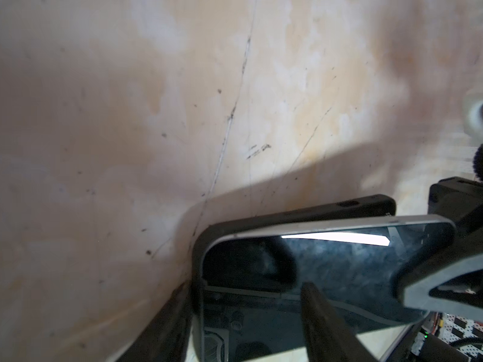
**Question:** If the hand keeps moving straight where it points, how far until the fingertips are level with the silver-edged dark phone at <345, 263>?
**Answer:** Approx. 1.5 centimeters

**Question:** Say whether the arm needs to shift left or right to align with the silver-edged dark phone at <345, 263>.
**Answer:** Right

